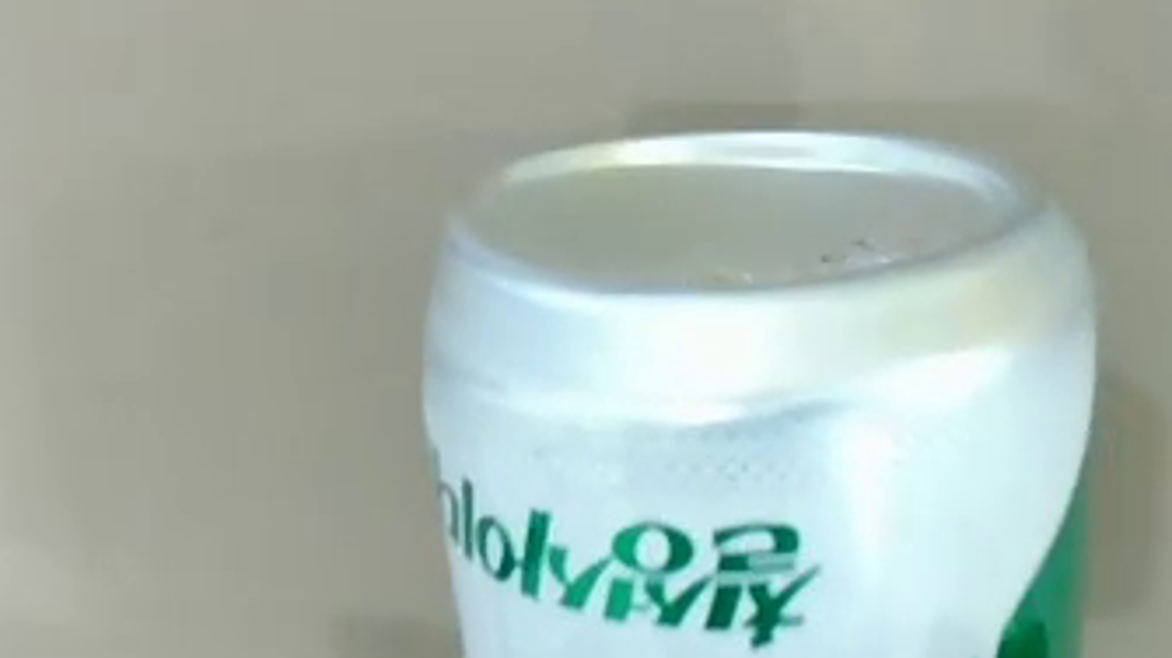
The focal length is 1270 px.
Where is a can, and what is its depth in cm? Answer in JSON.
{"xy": [760, 383], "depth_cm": 7.0}
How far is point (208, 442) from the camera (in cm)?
13.2
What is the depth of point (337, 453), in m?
0.131
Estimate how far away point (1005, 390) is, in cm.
7.5
